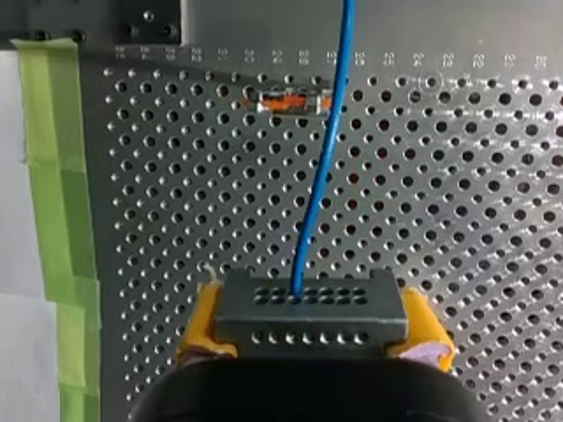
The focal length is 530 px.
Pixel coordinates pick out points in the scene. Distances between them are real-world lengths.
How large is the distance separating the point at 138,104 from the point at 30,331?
234 millimetres

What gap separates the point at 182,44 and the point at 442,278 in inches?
10.22

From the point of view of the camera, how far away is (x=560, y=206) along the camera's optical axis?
369mm

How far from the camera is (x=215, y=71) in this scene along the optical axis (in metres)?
0.396

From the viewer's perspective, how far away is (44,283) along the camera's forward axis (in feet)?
1.540

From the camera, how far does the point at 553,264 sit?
379 millimetres

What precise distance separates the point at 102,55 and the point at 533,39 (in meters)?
0.307

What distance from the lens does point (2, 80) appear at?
1.415 ft

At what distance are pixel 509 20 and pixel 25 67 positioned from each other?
0.357 metres

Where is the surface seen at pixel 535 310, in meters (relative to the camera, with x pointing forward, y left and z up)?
(0.390, -0.191, -0.075)

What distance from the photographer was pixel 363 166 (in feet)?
1.283

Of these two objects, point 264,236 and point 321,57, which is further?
point 264,236

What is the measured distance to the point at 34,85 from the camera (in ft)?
1.401

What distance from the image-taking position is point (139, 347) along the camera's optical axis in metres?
0.470

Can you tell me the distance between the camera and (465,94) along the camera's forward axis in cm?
36.4

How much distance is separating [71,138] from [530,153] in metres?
0.347

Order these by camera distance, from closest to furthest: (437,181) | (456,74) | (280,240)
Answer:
1. (456,74)
2. (437,181)
3. (280,240)

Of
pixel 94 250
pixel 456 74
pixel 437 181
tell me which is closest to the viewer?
pixel 456 74

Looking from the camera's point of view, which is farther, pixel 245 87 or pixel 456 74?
pixel 245 87

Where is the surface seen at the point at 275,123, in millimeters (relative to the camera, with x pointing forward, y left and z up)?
(399, 5, 65)

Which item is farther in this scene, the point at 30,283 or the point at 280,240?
the point at 30,283

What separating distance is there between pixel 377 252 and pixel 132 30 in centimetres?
24.4

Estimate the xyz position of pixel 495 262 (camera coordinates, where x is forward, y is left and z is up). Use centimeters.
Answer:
(38.8, -15.9, -3.9)
